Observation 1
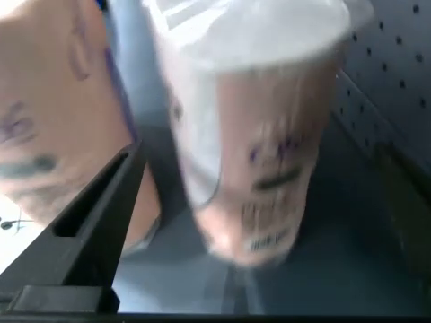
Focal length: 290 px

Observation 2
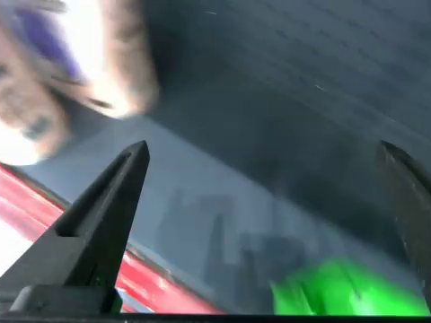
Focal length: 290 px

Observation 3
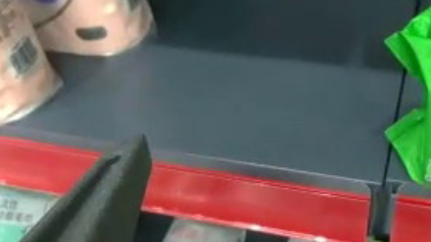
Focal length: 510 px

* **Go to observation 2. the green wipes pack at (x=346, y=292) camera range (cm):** 20
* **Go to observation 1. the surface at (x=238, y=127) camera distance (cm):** 12
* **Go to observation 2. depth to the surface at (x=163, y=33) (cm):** 47
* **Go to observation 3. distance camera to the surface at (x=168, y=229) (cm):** 87
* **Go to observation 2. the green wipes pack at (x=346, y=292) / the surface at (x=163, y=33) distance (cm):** 43
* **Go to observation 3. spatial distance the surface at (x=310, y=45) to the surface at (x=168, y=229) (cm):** 49
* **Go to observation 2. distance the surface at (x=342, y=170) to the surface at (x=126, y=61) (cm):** 29
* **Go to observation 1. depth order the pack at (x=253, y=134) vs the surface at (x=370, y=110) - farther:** surface at (x=370, y=110)
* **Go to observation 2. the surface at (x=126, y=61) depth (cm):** 32
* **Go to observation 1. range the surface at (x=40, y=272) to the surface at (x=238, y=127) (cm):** 8
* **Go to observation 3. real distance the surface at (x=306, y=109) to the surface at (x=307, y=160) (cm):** 6
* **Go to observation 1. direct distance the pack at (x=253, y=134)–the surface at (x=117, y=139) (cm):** 10
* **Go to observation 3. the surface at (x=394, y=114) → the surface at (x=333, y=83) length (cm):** 6
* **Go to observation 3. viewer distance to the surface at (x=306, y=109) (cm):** 41
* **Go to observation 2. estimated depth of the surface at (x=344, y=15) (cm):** 33
